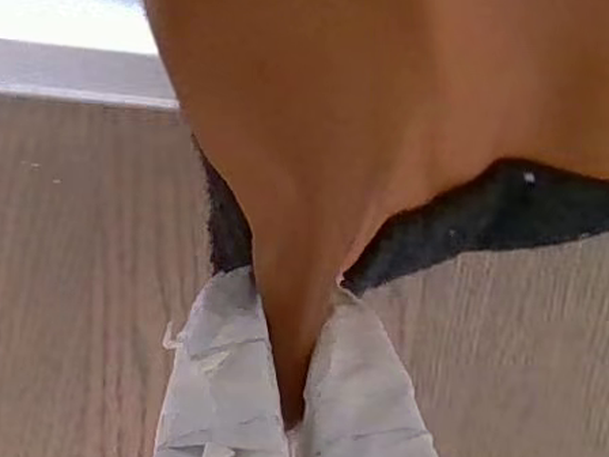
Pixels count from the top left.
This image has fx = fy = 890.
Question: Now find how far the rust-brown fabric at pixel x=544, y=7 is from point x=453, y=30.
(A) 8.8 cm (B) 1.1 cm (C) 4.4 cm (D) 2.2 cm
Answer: D

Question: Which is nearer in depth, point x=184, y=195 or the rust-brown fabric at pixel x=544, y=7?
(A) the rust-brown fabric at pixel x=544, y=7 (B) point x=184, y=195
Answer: A

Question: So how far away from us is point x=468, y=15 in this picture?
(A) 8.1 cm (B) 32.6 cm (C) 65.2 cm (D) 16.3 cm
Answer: D

